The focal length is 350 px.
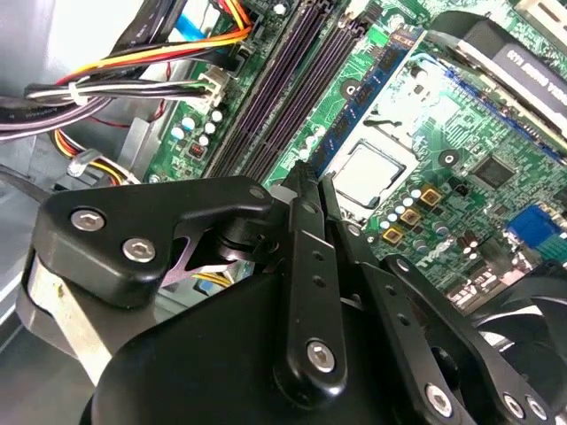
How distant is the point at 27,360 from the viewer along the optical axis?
213 millimetres

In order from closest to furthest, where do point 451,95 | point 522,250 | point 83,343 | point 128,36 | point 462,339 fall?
point 83,343 < point 462,339 < point 128,36 < point 451,95 < point 522,250

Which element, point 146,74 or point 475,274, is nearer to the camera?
point 146,74

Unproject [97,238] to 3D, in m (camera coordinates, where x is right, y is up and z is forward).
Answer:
(-0.038, -0.006, 0.071)

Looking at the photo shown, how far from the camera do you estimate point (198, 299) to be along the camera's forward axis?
31.1 centimetres

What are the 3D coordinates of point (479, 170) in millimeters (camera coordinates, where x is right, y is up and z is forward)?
(122, 24, 215)

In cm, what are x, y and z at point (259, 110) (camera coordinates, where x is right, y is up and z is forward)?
(-1.3, 5.7, 20.1)

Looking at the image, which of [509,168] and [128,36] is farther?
[509,168]

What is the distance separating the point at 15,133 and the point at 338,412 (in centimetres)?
17.5

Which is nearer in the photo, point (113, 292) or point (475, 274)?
point (113, 292)

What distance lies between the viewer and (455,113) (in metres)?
0.199

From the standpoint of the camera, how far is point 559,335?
0.172 metres

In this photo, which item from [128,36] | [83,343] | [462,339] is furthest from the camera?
[128,36]

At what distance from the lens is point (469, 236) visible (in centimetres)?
24.3

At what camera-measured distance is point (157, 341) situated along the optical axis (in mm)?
62

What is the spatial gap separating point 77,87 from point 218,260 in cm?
10.3

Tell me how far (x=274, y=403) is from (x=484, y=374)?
5.9 cm

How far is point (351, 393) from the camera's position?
0.224 ft

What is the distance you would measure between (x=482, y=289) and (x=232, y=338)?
0.815 feet

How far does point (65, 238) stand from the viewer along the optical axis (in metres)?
0.068

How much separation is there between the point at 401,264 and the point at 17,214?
17.7cm

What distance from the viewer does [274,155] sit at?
0.216 metres

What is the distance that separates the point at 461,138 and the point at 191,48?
0.519 ft
